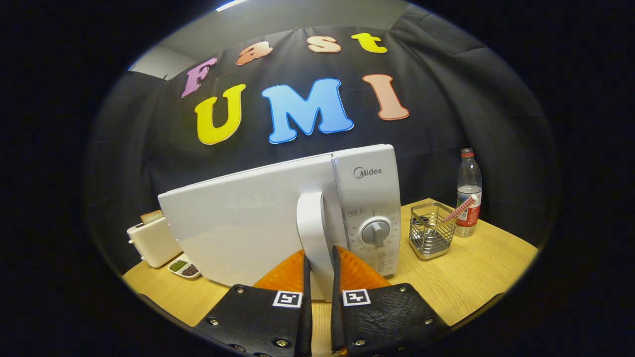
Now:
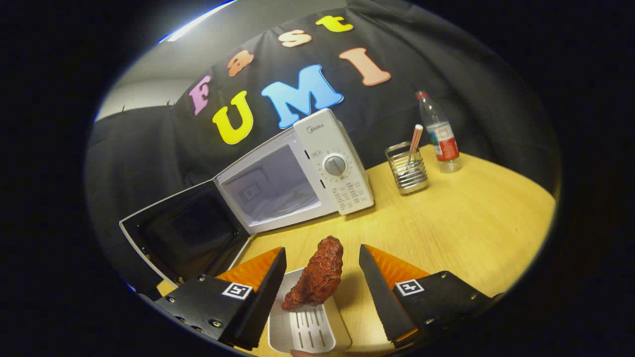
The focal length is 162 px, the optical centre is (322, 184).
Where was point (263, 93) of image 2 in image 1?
[264, 93]
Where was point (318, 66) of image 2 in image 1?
[337, 82]
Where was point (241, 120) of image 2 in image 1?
[226, 119]
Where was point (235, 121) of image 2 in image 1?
[219, 117]
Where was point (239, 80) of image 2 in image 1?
[244, 71]
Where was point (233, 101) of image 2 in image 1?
[226, 93]
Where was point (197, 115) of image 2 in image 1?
[183, 98]
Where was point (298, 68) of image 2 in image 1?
[315, 77]
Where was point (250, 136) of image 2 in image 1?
[231, 141]
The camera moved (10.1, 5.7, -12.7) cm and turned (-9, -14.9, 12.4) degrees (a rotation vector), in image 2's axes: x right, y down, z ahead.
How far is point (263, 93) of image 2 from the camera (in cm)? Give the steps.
Match in image 1: (264, 93)
Lens distortion: too large to triangulate
Estimated depth: about 68.3 cm
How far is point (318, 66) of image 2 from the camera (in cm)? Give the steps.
Match in image 1: (337, 82)
Lens distortion: too large to triangulate
Estimated depth: about 59.5 cm
